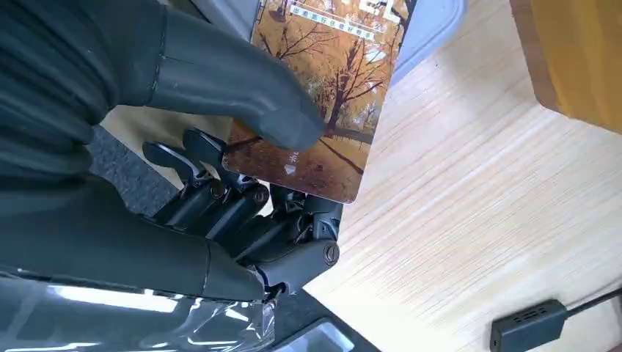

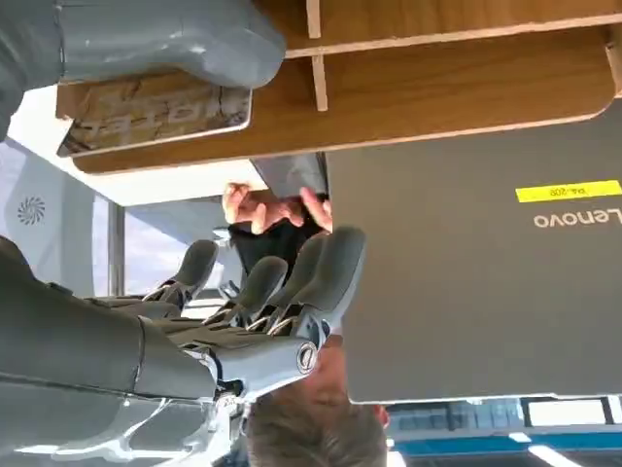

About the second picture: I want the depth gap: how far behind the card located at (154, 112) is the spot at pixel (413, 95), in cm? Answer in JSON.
{"value_cm": 3.5}
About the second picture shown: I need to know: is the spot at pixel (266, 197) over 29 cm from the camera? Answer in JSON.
{"value": true}
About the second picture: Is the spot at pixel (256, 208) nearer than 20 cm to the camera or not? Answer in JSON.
{"value": false}
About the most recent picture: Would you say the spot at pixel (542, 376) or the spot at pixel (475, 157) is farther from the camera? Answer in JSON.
{"value": "spot at pixel (475, 157)"}
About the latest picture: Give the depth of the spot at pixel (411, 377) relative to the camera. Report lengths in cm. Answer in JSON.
{"value_cm": 28.7}
